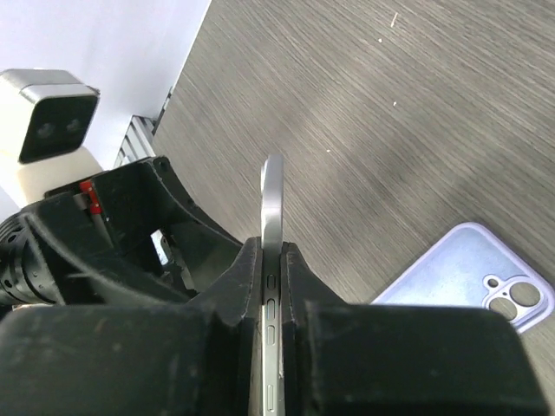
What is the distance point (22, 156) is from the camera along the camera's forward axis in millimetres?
181

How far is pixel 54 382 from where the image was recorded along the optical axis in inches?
1.15

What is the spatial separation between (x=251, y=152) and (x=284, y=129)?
0.178 ft

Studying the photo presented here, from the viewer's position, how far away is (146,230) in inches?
8.71

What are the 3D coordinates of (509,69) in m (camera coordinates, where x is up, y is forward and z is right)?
(0.091, 0.220, 0.151)

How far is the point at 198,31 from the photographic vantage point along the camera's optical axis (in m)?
0.45

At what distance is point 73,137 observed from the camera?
20.2cm

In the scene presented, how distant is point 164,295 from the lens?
168 mm

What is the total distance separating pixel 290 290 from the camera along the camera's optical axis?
3.45 inches

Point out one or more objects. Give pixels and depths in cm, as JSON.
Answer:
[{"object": "phone", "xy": [275, 191], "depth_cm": 13.1}, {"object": "case", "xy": [473, 285], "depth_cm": 24.0}]

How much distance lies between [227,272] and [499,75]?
23.0cm

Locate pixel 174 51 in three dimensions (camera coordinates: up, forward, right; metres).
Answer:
(0.243, 0.524, -0.162)

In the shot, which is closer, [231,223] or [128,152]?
[231,223]

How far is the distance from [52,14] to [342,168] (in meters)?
0.40

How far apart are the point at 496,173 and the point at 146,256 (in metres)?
0.24

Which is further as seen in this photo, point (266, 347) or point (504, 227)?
point (504, 227)

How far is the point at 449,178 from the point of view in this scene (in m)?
0.25

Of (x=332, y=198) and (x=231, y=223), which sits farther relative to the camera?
(x=231, y=223)
